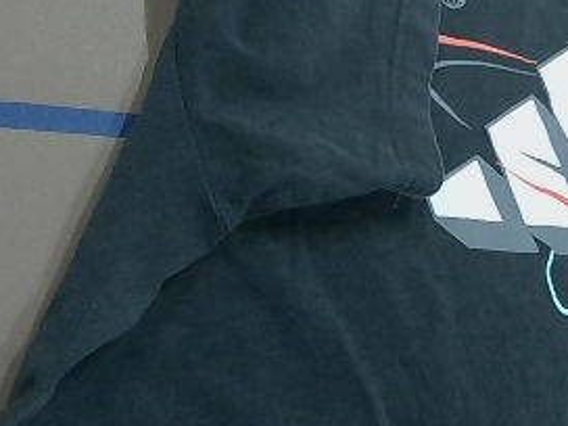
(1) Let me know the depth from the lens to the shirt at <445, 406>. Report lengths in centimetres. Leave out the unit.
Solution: 41.7
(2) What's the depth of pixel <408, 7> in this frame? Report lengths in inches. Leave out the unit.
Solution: 17.8
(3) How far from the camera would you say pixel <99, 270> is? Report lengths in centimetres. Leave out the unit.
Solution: 35.8
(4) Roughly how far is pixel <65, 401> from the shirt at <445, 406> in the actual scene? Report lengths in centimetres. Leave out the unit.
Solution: 15.9
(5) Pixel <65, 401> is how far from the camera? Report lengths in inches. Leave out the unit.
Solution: 13.7
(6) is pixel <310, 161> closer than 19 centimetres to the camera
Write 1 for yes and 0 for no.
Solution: 0
